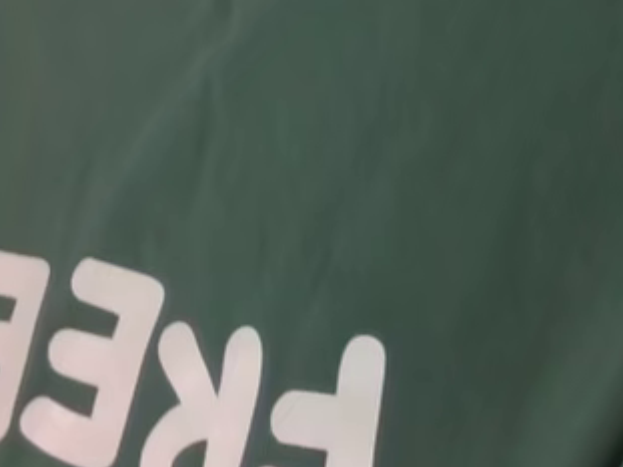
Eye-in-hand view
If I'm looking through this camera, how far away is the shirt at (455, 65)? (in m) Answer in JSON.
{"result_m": 0.291}

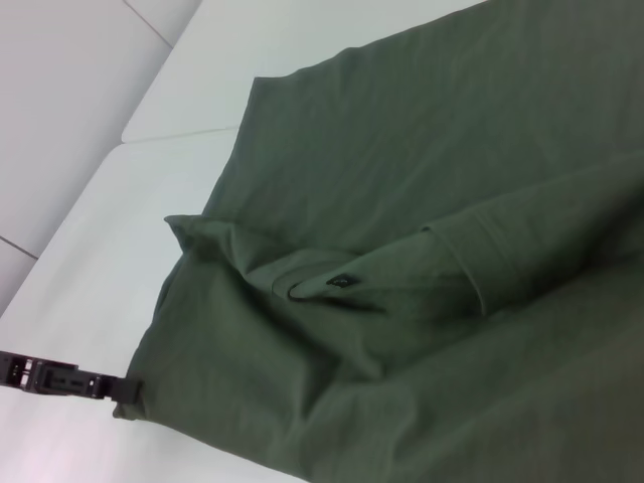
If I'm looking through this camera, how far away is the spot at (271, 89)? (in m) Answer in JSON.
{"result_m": 0.678}

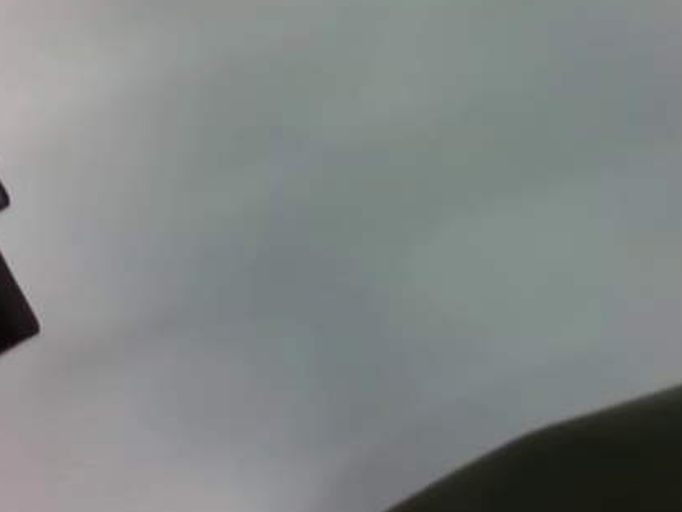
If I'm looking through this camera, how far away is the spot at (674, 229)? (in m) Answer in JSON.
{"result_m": 0.263}

